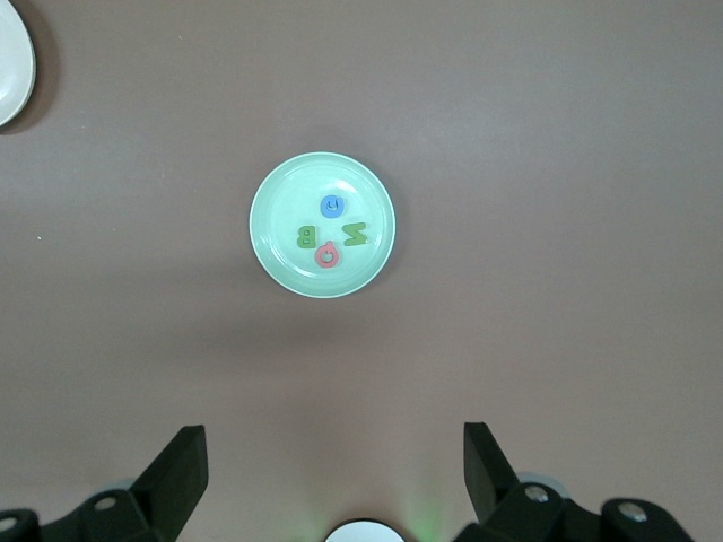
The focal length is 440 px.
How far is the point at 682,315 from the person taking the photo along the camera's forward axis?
628mm

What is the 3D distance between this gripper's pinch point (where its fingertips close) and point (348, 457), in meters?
0.572

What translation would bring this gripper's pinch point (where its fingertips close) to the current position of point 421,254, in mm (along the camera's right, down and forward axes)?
(93, -86, 460)

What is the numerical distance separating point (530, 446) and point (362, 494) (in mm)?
276

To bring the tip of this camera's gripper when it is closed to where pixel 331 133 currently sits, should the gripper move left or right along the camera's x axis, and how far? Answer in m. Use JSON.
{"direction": "left", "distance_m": 0.034}

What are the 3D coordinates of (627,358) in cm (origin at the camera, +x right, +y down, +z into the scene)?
(39.1, 12.7, 64.3)

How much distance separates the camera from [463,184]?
60.4 centimetres

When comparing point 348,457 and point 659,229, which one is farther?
point 348,457

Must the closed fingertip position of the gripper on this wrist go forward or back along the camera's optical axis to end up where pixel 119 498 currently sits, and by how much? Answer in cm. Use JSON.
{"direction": "back", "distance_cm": 5.8}

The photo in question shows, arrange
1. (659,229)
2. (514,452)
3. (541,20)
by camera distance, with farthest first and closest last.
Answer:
(514,452) > (659,229) > (541,20)

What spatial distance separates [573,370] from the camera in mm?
649

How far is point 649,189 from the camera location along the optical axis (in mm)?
597

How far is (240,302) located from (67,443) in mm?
378

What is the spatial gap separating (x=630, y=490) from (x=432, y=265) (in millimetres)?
483

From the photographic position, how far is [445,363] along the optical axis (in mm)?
652

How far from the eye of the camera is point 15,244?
0.639 metres

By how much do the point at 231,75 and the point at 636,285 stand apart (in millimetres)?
639

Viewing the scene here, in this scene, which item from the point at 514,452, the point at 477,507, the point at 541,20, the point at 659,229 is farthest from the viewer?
the point at 514,452

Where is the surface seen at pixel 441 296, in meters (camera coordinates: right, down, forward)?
(0.111, 0.034, 0.634)

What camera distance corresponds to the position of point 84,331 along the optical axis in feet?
2.168

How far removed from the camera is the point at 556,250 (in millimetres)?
616

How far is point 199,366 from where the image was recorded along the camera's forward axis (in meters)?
0.665

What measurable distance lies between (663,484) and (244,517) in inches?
26.41

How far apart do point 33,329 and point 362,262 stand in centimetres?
51.5

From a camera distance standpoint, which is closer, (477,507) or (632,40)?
(477,507)

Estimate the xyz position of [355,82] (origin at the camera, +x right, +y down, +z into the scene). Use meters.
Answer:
(-0.012, -0.254, 0.583)

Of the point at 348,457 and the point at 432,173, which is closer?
the point at 432,173
